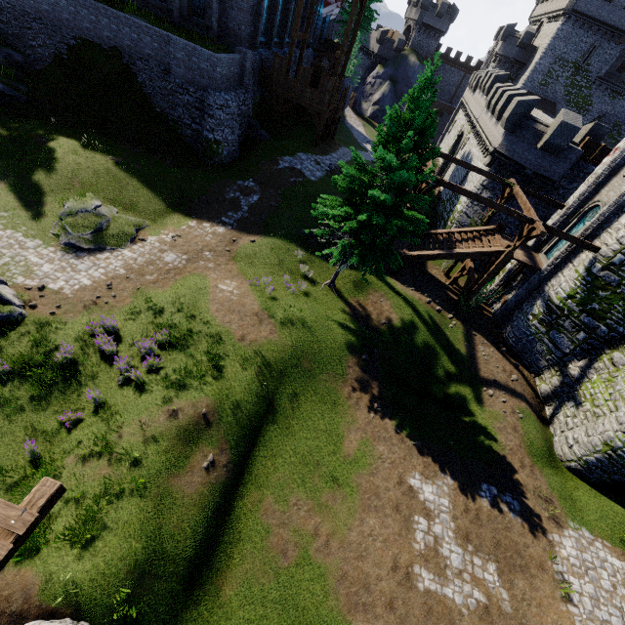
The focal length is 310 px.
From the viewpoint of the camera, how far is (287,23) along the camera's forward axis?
90.5 feet

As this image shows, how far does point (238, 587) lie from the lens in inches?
360

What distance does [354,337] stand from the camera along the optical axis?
16297 millimetres

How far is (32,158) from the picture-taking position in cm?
1920

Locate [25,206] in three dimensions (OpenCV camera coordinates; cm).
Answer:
(-1566, -579, 1708)

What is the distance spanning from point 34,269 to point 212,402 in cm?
1116

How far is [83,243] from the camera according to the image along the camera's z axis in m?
16.0

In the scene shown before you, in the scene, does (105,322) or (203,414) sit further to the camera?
(105,322)

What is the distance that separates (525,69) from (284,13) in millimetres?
39371

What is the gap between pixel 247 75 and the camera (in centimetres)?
2339

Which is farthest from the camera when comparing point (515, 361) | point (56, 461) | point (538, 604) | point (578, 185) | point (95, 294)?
point (578, 185)

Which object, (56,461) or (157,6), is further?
(157,6)

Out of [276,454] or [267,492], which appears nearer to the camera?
[267,492]

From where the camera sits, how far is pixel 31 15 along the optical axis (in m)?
21.4

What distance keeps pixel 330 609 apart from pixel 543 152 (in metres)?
27.6

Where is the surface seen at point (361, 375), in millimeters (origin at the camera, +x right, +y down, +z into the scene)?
(2415, 3085, 15305)

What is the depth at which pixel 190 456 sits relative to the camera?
10.1 meters

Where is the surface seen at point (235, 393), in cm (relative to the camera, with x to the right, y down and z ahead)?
(-298, 313, 1213)

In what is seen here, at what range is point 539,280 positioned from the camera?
62.3ft

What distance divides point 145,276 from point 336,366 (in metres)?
10.8

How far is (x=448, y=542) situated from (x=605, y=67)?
60.8m

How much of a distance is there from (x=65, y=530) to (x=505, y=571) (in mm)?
13976

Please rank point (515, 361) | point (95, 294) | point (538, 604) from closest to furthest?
point (538, 604) → point (95, 294) → point (515, 361)
